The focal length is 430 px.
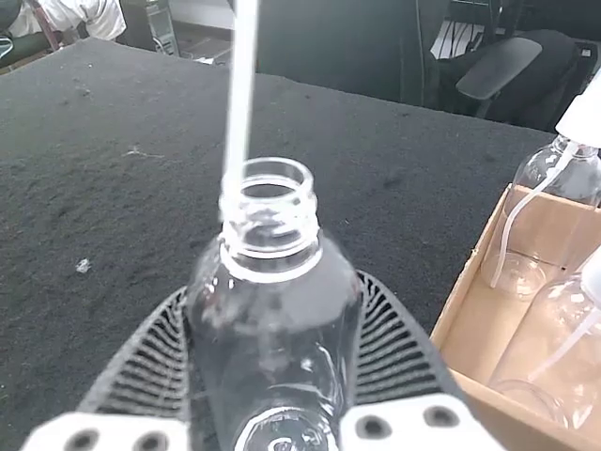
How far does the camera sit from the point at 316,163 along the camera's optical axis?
0.398m

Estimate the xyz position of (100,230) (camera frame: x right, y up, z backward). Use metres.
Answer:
(-0.156, -0.009, -0.344)

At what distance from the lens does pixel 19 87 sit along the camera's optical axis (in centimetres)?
57.0

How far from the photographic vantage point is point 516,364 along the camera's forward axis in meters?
0.237

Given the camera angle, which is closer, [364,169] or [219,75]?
[364,169]

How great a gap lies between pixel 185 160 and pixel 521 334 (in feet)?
1.041

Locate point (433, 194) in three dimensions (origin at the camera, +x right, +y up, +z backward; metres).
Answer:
(0.114, 0.021, -0.351)

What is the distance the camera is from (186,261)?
31.6 cm

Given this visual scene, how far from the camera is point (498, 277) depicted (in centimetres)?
26.8

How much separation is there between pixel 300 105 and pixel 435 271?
0.267 meters

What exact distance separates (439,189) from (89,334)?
0.923 ft

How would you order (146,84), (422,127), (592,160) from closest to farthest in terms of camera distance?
(592,160) < (422,127) < (146,84)

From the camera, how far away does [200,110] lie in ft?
1.619

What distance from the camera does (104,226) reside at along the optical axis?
0.348 m

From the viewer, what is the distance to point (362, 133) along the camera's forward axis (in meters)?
0.430

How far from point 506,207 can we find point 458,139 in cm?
18.5

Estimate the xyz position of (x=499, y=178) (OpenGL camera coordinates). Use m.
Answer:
(0.173, 0.035, -0.364)

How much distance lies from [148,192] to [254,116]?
152 millimetres

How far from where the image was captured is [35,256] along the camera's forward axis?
32.6 centimetres

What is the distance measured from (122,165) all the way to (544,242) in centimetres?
35.9

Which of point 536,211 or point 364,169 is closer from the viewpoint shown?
point 536,211

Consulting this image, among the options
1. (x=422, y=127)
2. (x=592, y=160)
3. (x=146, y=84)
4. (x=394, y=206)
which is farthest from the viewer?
(x=146, y=84)

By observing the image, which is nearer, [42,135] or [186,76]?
[42,135]
